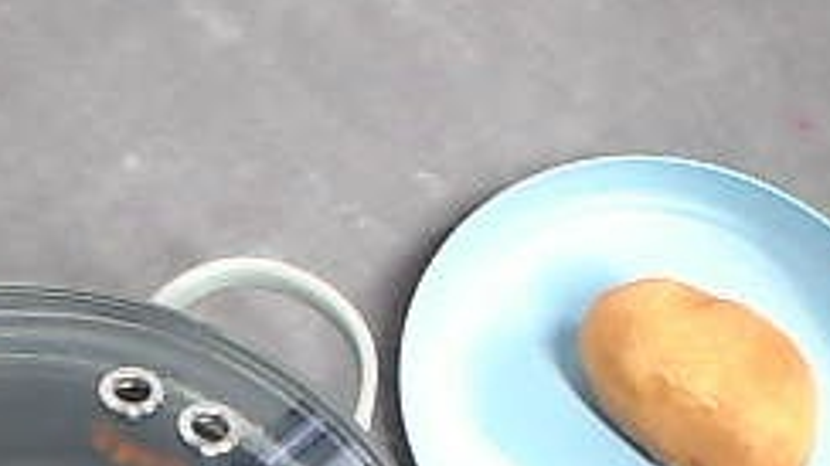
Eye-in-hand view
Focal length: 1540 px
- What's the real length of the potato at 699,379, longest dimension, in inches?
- 3.4 in.
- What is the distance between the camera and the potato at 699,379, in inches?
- 20.4 in.
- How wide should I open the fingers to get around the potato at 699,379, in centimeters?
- 6.0 cm.
